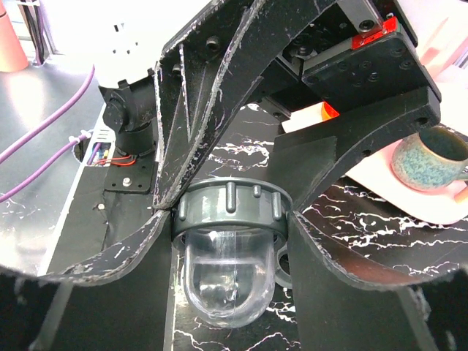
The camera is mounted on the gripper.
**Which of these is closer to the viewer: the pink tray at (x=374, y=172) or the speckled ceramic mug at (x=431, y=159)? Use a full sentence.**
In this photo, of the pink tray at (x=374, y=172) and the speckled ceramic mug at (x=431, y=159), the one closer to the camera is the speckled ceramic mug.

